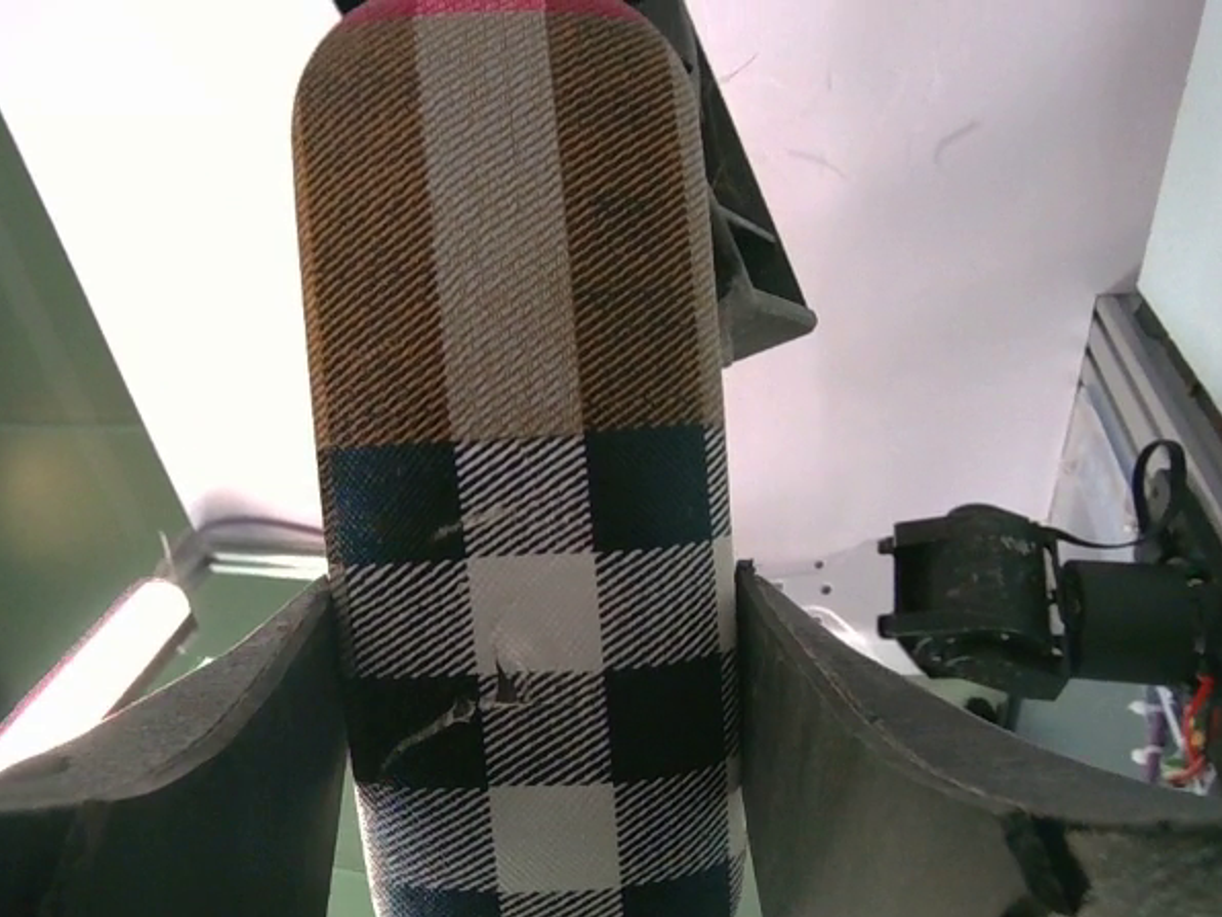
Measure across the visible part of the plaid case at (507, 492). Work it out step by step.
Actual span: about 5.5 cm
Endpoints: (324, 507), (724, 475)
Apparent span = sqrt((724 - 324)^2 + (507 - 475)^2) = 401 px
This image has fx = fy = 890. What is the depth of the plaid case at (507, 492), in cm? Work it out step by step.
Depth = focal length * actual span / apparent span = 890 * 5.5 / 401 = 12.2 cm
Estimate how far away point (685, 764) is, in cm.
12.3
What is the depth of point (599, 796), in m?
0.123
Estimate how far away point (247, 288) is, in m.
0.874
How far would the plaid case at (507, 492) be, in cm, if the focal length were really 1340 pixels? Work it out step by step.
Depth = focal length * actual span / apparent span = 1340 * 5.5 / 401 = 18.4 cm
